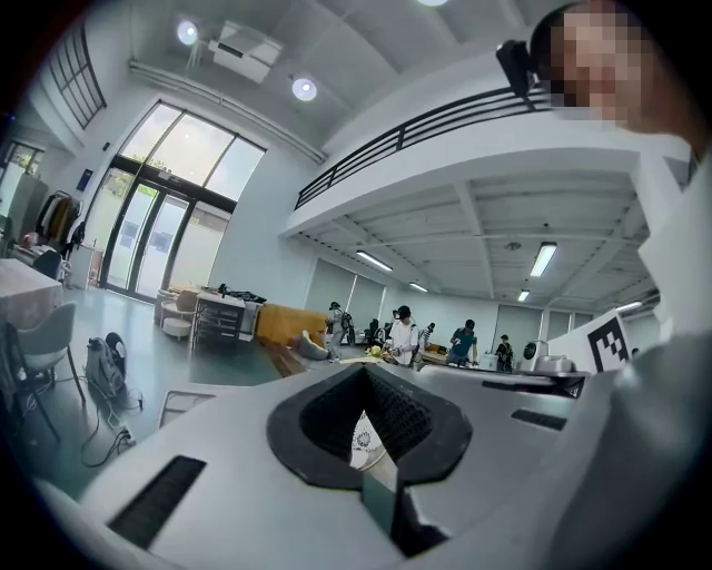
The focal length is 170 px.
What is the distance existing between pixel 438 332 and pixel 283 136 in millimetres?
7500

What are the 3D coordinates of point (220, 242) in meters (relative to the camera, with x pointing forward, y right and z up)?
(2.870, -2.890, 0.859)

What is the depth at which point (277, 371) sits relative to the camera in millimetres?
2048

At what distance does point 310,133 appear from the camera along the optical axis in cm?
352.4

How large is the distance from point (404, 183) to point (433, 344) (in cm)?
564.8

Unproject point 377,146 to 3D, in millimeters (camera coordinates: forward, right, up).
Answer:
(1974, 257, 1931)

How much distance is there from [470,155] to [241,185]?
172.74 inches

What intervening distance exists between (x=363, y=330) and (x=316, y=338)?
7.211 feet

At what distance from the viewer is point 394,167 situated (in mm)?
1380

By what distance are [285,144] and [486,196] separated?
15.300 ft

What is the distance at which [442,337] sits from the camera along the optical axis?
545.2cm

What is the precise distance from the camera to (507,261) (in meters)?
2.43

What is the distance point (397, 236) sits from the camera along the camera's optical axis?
114.60 inches

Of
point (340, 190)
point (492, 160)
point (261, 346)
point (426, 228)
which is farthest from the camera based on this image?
point (261, 346)

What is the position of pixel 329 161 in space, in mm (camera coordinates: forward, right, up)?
(3548, -721, 2965)

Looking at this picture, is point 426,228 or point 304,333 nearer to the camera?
point 426,228

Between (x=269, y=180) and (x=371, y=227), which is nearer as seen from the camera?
(x=371, y=227)

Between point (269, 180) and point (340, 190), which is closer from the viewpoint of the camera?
point (340, 190)

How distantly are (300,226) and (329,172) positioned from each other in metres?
1.26

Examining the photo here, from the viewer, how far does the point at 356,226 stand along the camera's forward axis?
2.80 metres

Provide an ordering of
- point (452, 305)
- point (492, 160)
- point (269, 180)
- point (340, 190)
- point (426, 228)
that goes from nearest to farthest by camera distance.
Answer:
point (492, 160) < point (340, 190) < point (426, 228) < point (269, 180) < point (452, 305)

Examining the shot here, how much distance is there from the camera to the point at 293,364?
8.838 feet

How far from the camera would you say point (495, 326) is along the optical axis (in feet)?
14.95
